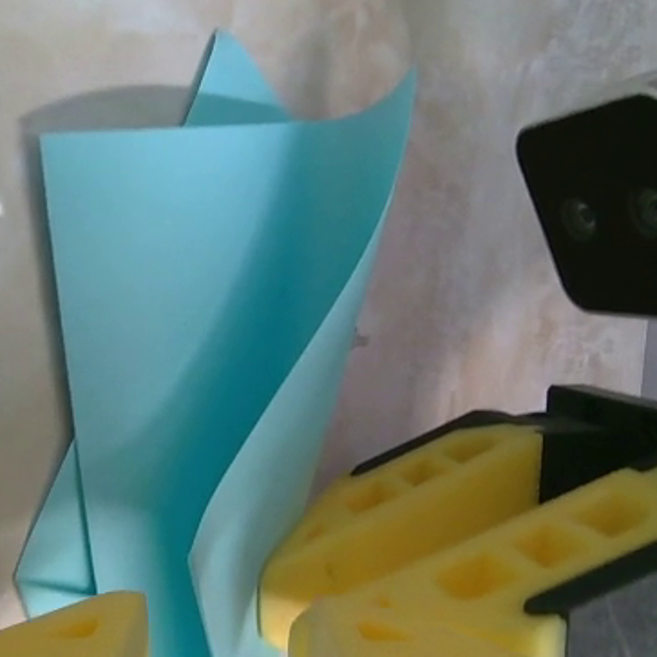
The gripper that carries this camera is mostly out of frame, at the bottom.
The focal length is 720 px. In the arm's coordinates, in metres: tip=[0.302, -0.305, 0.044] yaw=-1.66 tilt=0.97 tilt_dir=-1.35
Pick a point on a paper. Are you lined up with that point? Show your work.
Paper: at (212, 239)
Where the gripper would land if lowered vertically: (82, 567)
Offset right in the image ≈ 0.030 m
Offset up in the image ≈ 0.050 m
Image right, in the arm's axes = (cos(yaw), sin(yaw)) = (cos(-1.66), sin(-1.66)) = (-0.089, -0.996)
Image up, in the arm's axes = (-sin(yaw), cos(yaw)) = (0.996, -0.089)
Move = offset right × image right + offset up × image up = 0.030 × (-0.089, -0.996) + 0.050 × (0.996, -0.089) = (0.047, -0.034) m
Goal = tip + move = (0.302, -0.305) + (0.047, -0.034) = (0.349, -0.339) m
Length of the move = √(0.047² + (-0.034)²) = 0.058 m
Lined up (within 0.02 m)? 0.058 ≥ 0.02, so no
